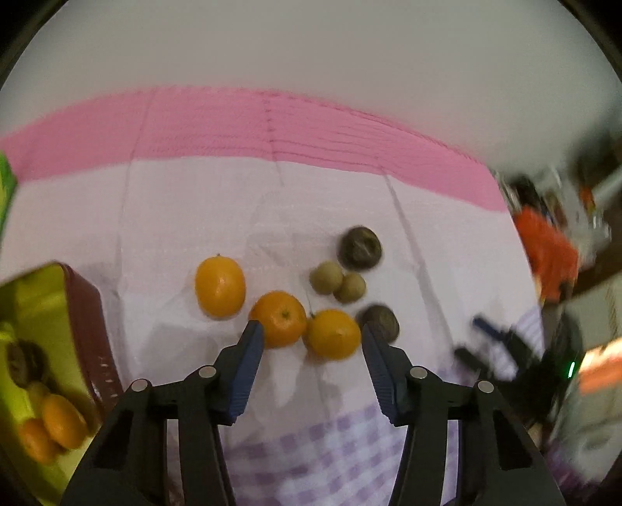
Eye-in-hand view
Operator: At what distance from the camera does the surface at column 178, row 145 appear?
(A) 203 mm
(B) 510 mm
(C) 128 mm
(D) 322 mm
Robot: (A) 203 mm
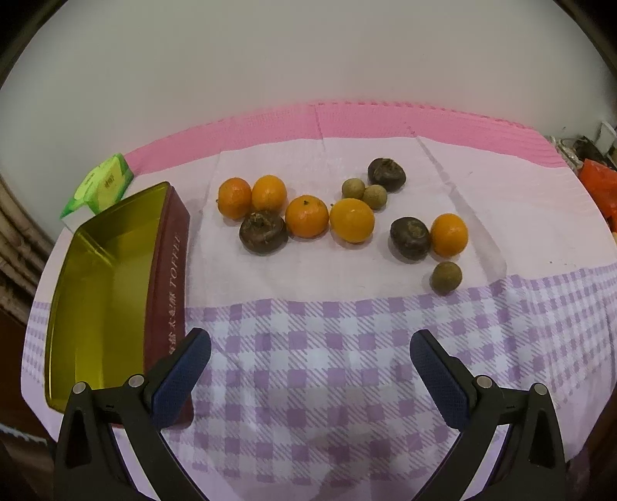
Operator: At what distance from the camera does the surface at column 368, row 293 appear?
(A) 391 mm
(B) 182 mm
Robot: (B) 182 mm
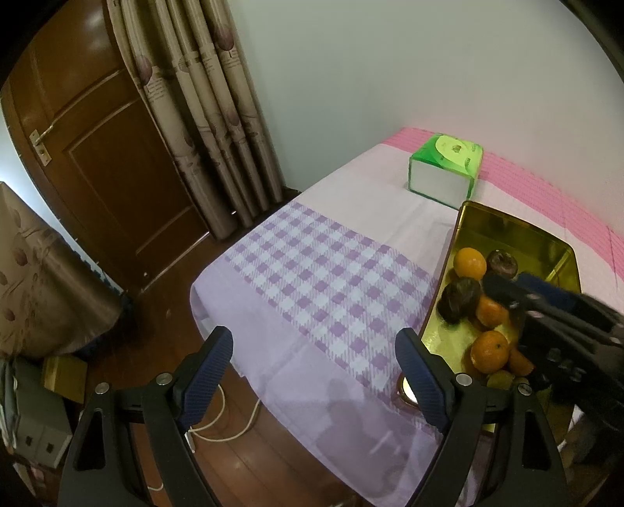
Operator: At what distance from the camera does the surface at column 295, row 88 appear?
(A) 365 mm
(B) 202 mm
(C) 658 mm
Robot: (C) 658 mm
